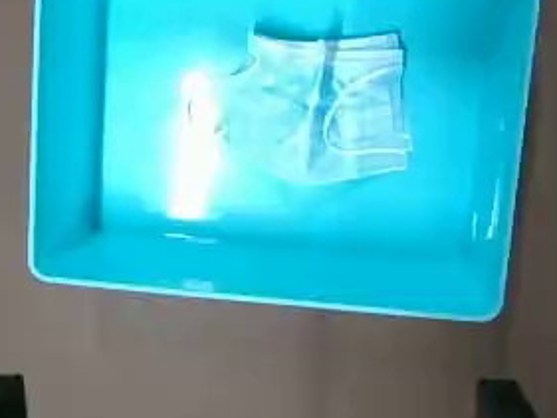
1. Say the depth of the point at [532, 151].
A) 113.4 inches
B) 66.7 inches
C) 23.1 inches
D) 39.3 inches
C
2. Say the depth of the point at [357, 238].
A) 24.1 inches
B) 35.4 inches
A
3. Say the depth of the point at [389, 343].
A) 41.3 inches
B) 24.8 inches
B
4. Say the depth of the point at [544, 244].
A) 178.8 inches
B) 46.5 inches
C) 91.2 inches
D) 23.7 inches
D
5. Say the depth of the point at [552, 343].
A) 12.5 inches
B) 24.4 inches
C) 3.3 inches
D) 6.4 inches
B
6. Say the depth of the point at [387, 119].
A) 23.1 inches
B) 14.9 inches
A
